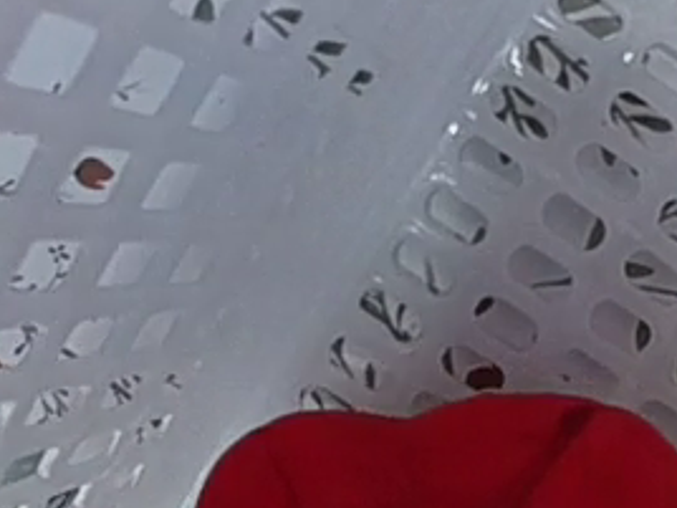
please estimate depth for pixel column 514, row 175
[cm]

13.2 centimetres.

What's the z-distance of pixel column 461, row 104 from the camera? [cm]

13.0 centimetres.

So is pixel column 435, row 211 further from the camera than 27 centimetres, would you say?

No.

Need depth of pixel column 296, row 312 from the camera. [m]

0.131 metres.

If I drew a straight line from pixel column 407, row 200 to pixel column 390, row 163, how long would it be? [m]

0.011 metres.

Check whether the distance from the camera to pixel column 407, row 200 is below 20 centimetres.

Yes.

